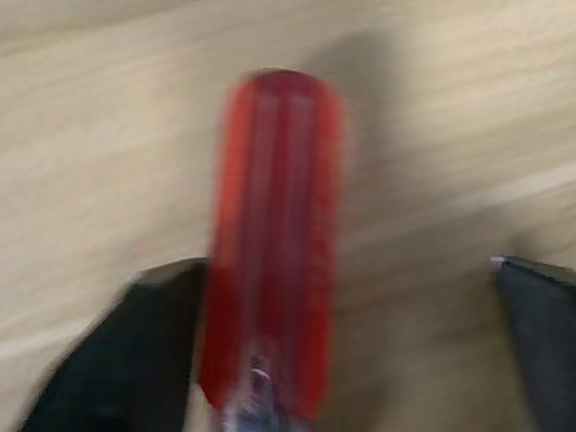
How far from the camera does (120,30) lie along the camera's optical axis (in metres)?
0.126

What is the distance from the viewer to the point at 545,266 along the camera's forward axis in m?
0.097

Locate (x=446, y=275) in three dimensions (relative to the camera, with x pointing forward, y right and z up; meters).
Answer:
(0.107, 0.034, -0.013)

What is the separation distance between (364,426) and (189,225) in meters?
0.057

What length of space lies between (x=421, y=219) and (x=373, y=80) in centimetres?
3.4

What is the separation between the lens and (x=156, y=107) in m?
0.122

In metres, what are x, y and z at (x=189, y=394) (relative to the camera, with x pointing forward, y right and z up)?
(0.095, -0.018, -0.033)

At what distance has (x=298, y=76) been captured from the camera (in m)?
0.104

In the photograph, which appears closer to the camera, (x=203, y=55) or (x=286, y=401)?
(x=286, y=401)

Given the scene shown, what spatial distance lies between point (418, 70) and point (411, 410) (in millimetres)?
75

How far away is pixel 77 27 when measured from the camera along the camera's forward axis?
12.7 centimetres

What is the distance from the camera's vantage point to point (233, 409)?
0.293 ft

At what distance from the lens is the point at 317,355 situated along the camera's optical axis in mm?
93

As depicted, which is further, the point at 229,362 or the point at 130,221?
the point at 130,221

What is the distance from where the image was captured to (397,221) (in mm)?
111

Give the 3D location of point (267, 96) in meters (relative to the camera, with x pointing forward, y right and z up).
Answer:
(0.102, -0.004, 0.023)

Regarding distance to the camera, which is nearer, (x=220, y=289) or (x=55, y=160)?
(x=220, y=289)

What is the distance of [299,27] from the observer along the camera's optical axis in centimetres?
12.3

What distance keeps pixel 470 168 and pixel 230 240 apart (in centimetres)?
5.5

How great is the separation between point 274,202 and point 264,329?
0.078 ft

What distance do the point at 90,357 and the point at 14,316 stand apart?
0.180ft
